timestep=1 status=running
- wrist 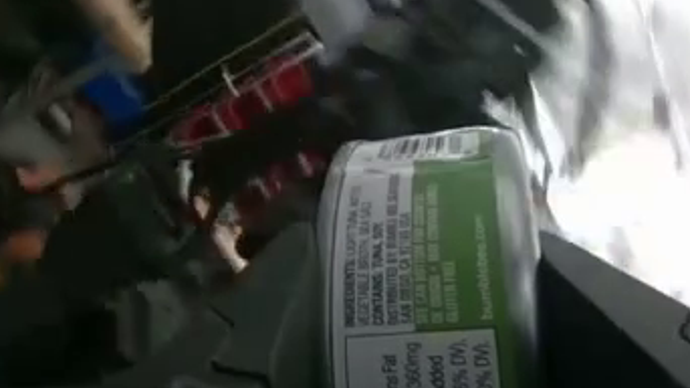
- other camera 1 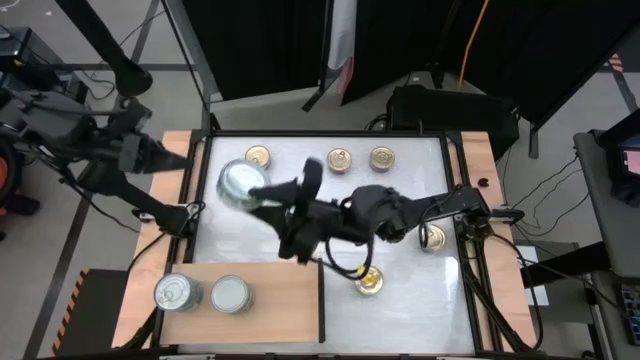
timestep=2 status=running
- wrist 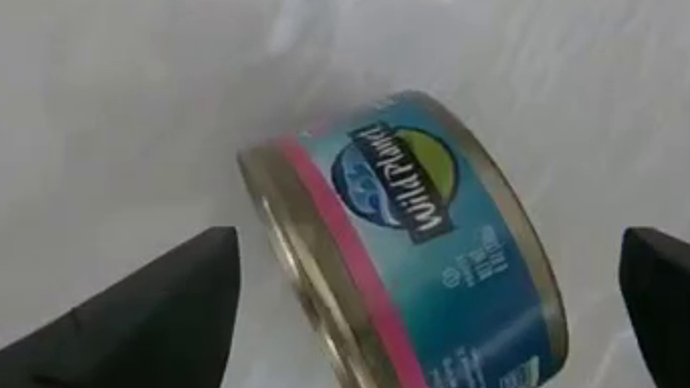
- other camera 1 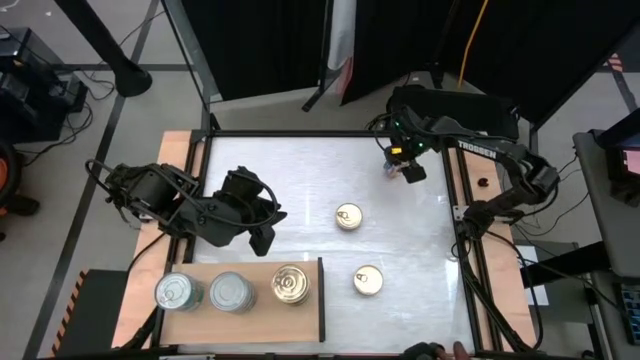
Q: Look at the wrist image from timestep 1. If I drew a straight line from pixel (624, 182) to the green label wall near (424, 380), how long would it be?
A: Roughly 341.3 centimetres.
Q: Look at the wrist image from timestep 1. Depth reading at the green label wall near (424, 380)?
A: Roughly 8.6 centimetres from the viewpoint.
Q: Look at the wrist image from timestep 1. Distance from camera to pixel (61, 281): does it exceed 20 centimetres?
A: Yes.
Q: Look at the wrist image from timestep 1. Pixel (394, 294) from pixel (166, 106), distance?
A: About 404.8 centimetres.
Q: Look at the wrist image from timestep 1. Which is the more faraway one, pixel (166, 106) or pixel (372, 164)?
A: Pixel (166, 106) is further.
